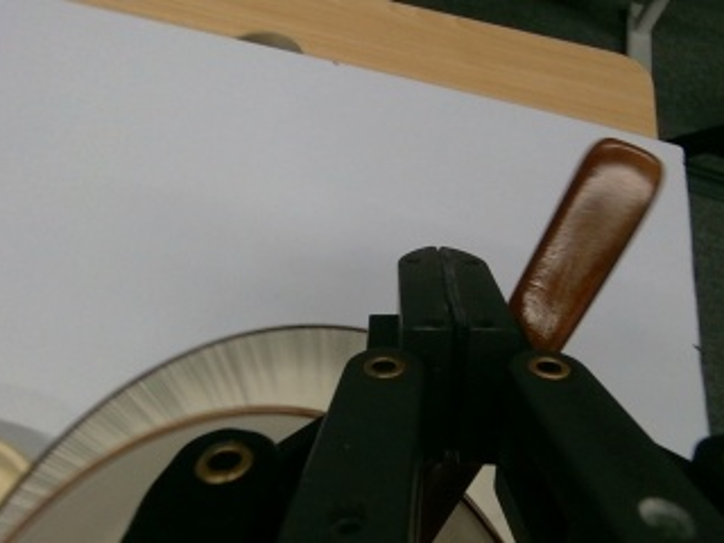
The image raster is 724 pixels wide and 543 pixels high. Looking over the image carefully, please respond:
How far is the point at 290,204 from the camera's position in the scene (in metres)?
0.234

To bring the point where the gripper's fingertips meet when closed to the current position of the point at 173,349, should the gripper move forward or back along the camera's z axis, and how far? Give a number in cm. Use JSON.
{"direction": "forward", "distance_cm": 8.7}

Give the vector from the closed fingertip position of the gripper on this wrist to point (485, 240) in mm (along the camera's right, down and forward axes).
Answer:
(42, -21, 117)

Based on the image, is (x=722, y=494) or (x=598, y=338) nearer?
(x=722, y=494)

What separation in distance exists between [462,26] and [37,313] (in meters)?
0.306

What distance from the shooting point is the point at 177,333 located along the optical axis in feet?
0.662

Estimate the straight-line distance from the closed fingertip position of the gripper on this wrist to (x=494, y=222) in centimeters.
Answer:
13.4

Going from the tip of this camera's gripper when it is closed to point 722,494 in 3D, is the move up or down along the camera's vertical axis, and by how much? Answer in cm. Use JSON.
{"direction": "down", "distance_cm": 1.9}

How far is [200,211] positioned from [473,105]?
0.513 feet

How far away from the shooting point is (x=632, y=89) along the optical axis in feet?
1.039

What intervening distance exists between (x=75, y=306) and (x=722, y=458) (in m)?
0.218

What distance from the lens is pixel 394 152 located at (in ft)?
0.827

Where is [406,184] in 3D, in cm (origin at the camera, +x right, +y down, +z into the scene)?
(2.2, -4.3, 24.3)

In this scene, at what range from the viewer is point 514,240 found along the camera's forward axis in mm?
229

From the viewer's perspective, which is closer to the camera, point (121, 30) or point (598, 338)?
point (598, 338)

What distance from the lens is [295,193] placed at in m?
0.237

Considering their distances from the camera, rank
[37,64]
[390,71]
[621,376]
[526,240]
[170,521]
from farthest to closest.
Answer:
[390,71]
[37,64]
[526,240]
[621,376]
[170,521]

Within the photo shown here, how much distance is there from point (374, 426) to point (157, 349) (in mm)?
160

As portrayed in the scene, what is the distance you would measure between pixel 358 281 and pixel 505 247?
71 millimetres

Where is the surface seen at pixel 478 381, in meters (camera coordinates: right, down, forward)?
(0.019, 0.018, 0.081)

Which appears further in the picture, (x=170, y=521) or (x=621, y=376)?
(x=621, y=376)

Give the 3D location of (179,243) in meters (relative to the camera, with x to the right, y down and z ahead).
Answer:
(-0.079, -0.012, 0.222)

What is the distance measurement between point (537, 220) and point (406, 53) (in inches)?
6.18

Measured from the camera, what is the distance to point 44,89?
262mm

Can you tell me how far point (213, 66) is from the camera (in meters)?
0.276

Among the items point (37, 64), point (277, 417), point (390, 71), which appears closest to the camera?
point (277, 417)

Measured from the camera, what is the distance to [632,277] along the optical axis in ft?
0.725
